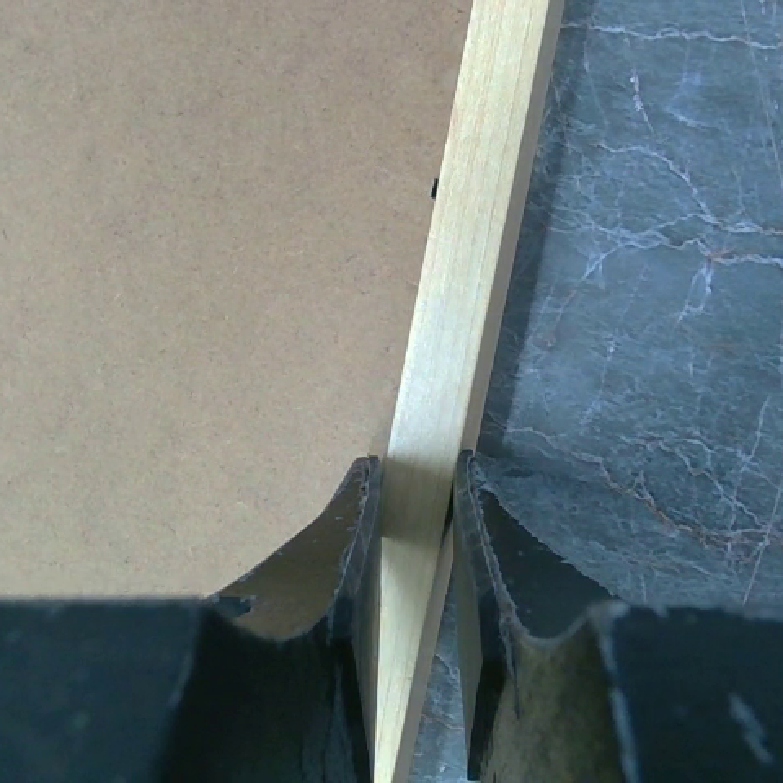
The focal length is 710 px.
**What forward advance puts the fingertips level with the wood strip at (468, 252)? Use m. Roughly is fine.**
Roughly 0.03 m.

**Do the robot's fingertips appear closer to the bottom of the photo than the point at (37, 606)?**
No.

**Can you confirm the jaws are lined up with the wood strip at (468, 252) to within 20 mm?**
no

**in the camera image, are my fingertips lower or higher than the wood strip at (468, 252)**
Lower.

